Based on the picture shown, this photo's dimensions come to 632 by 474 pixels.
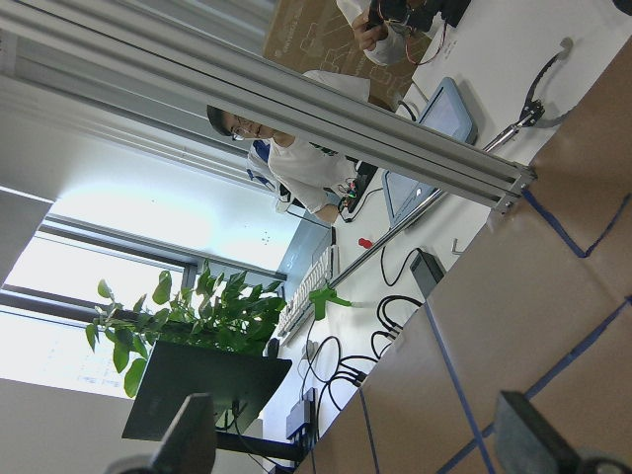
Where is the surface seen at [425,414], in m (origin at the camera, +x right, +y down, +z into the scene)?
(0.158, 0.262, 0.680)

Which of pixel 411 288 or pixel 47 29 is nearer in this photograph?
pixel 47 29

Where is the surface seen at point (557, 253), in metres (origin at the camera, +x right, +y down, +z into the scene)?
(0.279, 0.019, 0.534)

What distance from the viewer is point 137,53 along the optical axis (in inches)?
18.07

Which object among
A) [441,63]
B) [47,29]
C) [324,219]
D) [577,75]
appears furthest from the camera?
[324,219]

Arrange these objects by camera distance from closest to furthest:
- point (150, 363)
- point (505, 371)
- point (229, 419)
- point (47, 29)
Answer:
point (47, 29) → point (505, 371) → point (150, 363) → point (229, 419)

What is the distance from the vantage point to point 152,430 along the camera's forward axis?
3.963ft

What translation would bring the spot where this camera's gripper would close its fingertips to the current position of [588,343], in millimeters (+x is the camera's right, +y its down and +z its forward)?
(264, 51, 308)

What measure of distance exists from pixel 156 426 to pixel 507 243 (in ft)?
3.328

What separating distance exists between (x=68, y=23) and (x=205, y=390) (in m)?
0.884

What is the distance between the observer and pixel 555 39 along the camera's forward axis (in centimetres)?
74.7

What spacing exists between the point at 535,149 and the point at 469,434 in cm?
43.8

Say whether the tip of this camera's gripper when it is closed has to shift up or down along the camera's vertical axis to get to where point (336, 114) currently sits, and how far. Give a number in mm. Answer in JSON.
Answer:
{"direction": "up", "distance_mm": 196}

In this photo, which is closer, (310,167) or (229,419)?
(229,419)

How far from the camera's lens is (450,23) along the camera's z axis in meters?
1.087

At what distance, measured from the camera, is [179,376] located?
1.054 metres

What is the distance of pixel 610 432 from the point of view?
0.422 metres

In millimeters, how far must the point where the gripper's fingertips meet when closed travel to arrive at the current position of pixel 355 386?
900

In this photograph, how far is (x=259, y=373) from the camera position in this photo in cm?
108.7

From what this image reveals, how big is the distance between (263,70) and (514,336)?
16.83 inches

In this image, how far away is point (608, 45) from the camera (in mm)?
644

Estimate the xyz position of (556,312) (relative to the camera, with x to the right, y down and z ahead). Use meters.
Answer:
(0.267, 0.085, 0.514)

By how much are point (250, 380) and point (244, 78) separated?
809 millimetres

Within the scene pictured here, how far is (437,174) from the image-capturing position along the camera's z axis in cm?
57.5

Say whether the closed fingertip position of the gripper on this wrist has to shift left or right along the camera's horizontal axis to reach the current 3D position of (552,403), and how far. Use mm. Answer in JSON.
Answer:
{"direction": "right", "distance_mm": 237}

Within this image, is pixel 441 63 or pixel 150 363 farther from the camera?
pixel 441 63

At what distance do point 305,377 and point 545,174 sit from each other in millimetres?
948
